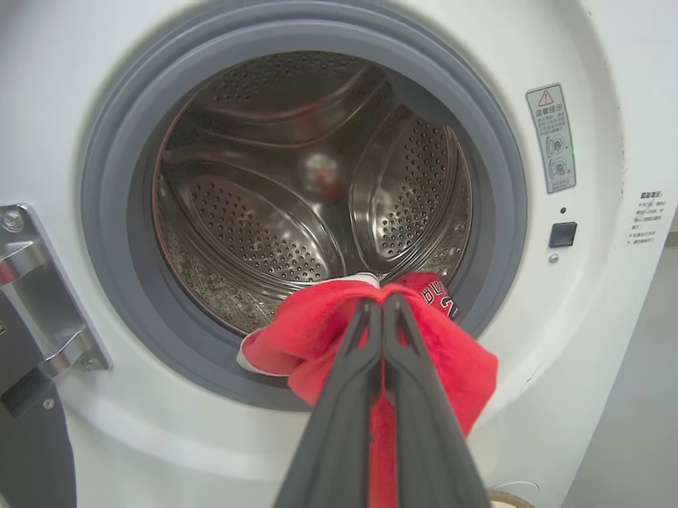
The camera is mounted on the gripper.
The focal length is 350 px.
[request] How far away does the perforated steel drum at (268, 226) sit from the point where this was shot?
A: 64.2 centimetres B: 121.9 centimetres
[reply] A
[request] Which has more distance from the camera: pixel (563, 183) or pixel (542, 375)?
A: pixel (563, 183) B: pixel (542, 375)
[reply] B
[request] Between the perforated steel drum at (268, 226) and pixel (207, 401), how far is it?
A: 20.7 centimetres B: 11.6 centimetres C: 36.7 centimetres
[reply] C
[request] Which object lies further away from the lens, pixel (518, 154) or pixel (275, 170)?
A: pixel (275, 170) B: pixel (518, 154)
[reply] A
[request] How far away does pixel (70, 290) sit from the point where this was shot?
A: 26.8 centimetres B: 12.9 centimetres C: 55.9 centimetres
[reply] A
